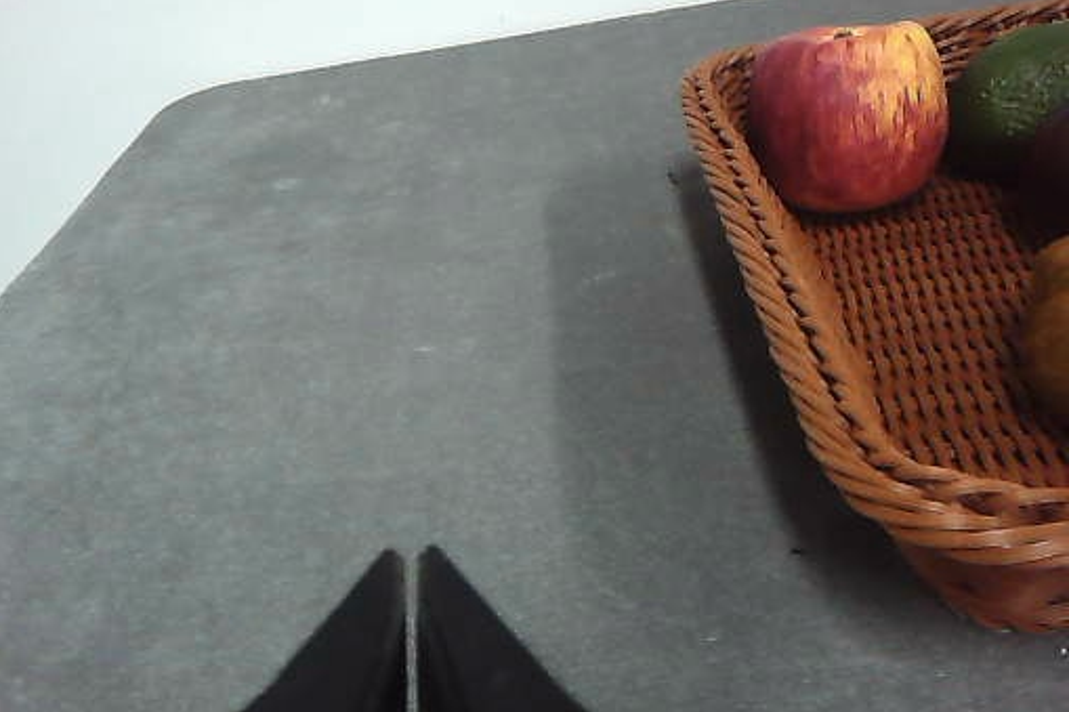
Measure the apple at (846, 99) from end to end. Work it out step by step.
True span ≈ 6.7 cm
Edge pixels: (841, 28), (855, 210)
Span in the image = √((855 − 841)² + (210 − 28)²) = 183 px
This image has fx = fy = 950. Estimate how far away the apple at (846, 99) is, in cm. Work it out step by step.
Depth = focal length × true span / span in the image = 950 × 6.7 / 183 = 34.8 cm
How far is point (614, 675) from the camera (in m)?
0.240
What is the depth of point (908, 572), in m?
0.249
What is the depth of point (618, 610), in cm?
25.6
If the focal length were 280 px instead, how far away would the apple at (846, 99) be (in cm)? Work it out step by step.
Depth = focal length × true span / span in the image = 280 × 6.7 / 183 = 10.3 cm
